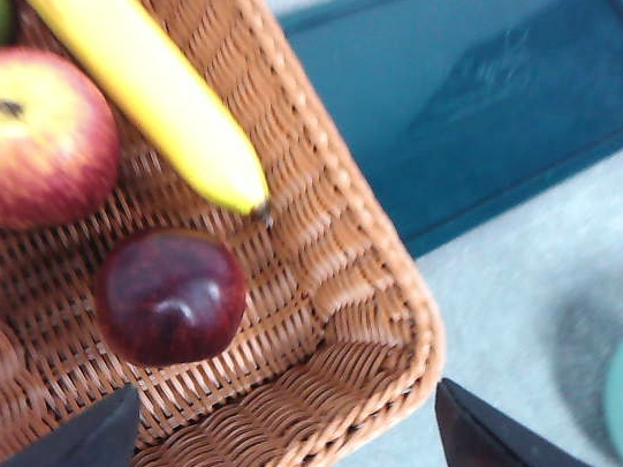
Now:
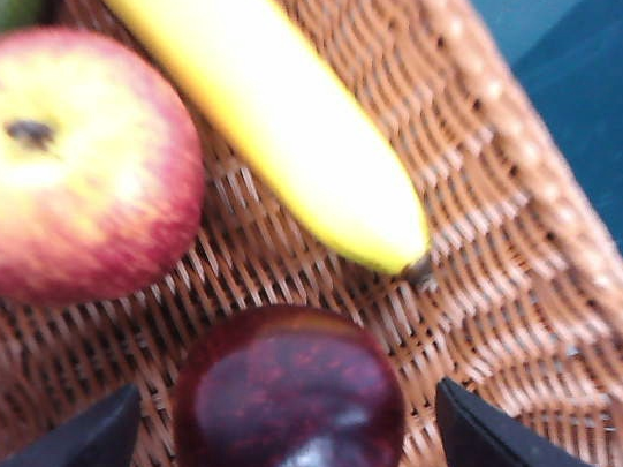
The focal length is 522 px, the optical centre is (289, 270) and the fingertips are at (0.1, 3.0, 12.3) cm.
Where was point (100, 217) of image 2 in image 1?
[50, 158]
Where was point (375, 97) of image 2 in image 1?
[239, 104]
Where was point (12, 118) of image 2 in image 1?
out of view
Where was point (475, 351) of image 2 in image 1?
[307, 272]
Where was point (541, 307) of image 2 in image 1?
[336, 235]
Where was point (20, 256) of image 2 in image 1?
[0, 178]
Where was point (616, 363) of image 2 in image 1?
[375, 264]
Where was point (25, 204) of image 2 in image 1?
[6, 147]
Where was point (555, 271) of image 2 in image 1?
[340, 210]
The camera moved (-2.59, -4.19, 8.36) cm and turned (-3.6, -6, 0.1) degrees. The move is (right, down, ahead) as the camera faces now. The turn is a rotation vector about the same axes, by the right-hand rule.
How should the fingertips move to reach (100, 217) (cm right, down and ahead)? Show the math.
In image 1: (50, 158)
Lens distortion: small
Without the rotation = (50, 158) rotated by (3.6, 6, -0.1) degrees = (110, 129)
Shift in y = 129 − 217 = -88 px
Pixels from centre = 129 − 270 = -141 px
Depth = (focal length × move down − pixels from centre × move ahead) / shift = (522 × (-4.19) − (-141) × 8.36) / (-88) = (-2187.18 − (-1178.76)) / (-88) = -1008.42 / (-88) = 11.5 cm
Right of the camera = (x − centre x) × depth / focal length = (100 − 289) × 11.5 / 522 = -4.2 cm
Down from the camera = (y − centre y) × depth / focal length = (217 − 270) × 11.5 / 522 = -1.2 cm
From the fingertips = (right, down, depth) − fingertips = (-4.2, -1.2, 11.5) − (0.1, 3.0, 12.3) = (-4.3, -4.2, -0.8) cm
Between the fingers? no
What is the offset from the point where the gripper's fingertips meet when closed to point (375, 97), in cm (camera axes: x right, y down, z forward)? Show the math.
In image 1: (239, 104)
Lens distortion: small
Without the rotation = (239, 104) rotated by (3.6, 6, -0.1) degrees = (293, 68)
Shift in x = 293 − 375 = -82 px
Pixels from centre = 293 − 289 = 4 px
Depth = (focal length × move right − pixels from centre × move ahead) / shift = (522 × (-2.59) − 4 × 8.36) / (-82) = (-1351.98 − 33.44) / (-82) = -1385.42 / (-82) = 16.9 cm
Right of the camera = (x − centre x) × depth / focal length = (375 − 289) × 16.9 / 522 = 2.8 cm
Down from the camera = (y − centre y) × depth / focal length = (97 − 270) × 16.9 / 522 = -5.6 cm
From the fingertips = (right, down, depth) − fingertips = (2.8, -5.6, 16.9) − (0.1, 3.0, 12.3) = (2.7, -8.6, 4.6) cm
Between the fingers? no
